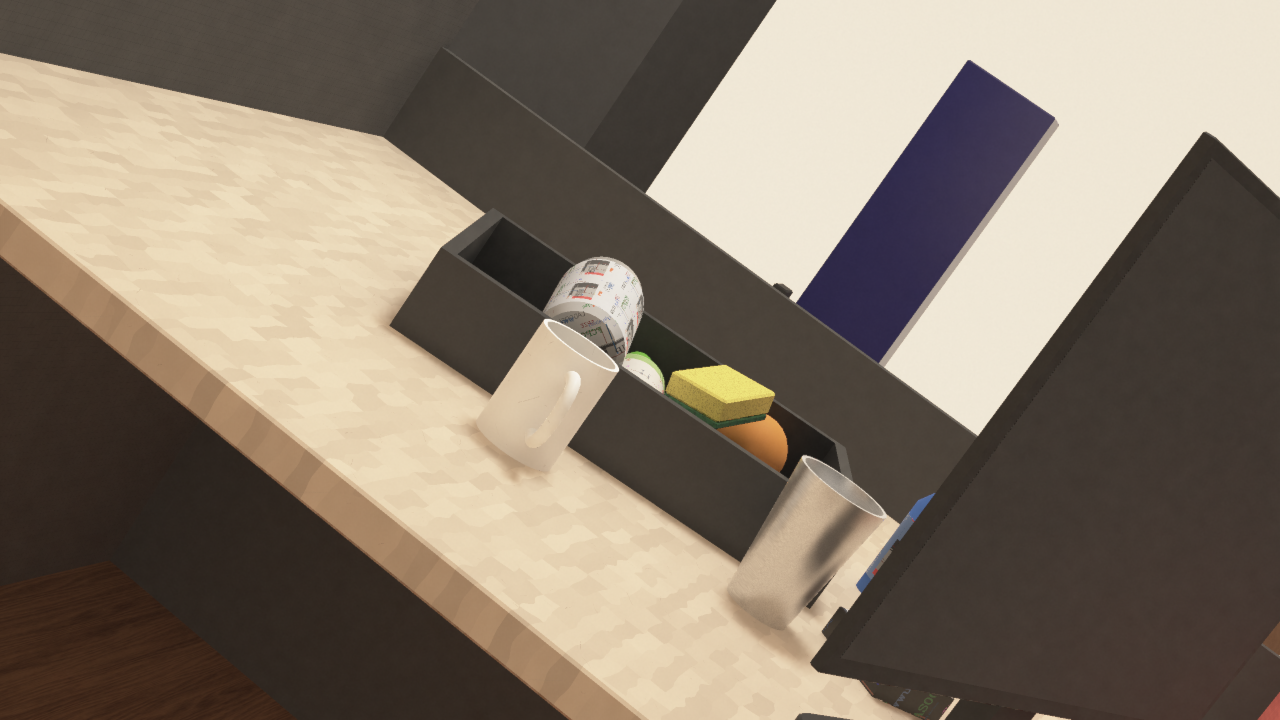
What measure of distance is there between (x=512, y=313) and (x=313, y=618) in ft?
2.902

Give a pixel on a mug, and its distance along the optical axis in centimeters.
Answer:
[546,395], 133.2 centimeters

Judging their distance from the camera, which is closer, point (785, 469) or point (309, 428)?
point (309, 428)

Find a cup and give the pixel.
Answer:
(803, 543)

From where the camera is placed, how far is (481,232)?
1.592 meters

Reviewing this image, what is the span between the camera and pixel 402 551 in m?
1.088

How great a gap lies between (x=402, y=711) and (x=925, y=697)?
94.9 centimetres

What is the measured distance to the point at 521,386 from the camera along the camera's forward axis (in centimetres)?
133.8

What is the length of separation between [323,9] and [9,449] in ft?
1.794

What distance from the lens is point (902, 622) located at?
3.325 ft

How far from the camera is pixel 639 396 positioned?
145.2cm

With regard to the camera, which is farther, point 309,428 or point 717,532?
point 717,532

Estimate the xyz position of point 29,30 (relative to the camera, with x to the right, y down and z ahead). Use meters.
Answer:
(-0.483, -0.261, 1.474)

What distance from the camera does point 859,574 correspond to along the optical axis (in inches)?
66.45

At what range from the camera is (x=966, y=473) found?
3.162 ft

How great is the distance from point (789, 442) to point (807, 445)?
0.017m

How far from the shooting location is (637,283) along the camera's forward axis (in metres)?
1.586

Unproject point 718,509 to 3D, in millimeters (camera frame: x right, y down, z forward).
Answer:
(62, 118, 1465)

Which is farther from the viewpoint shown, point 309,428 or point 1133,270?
point 309,428
